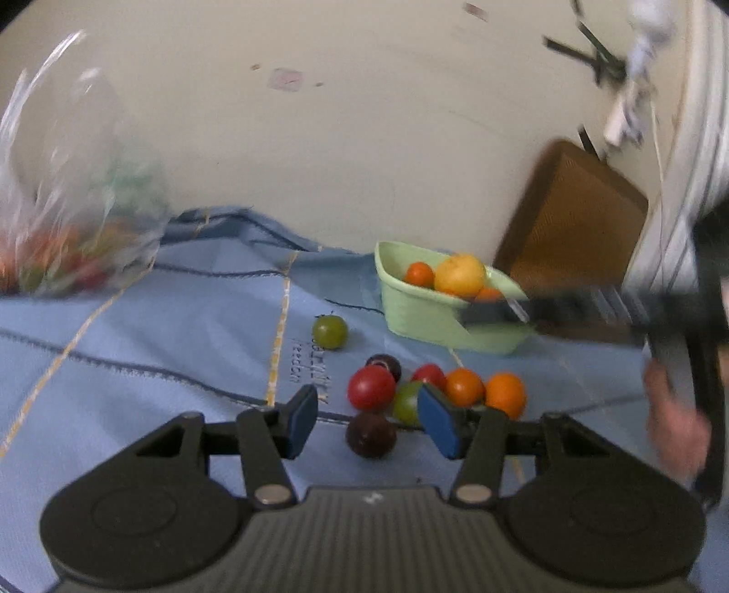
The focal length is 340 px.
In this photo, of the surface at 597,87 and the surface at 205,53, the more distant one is the surface at 597,87.
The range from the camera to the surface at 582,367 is 14 in.
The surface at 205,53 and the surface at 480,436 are 17 in apart.
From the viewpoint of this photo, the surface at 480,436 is 3 in away.
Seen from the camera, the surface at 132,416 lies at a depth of 6 in.
